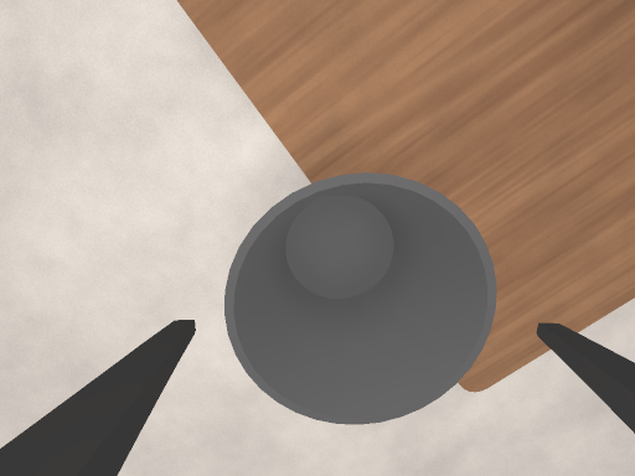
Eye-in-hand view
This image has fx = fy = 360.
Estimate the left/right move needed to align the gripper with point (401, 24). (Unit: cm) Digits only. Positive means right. 2.4
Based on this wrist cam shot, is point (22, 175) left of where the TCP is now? Yep
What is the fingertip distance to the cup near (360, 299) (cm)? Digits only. 8.6
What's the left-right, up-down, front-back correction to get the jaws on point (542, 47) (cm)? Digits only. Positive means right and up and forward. 9.2, 9.3, 9.4
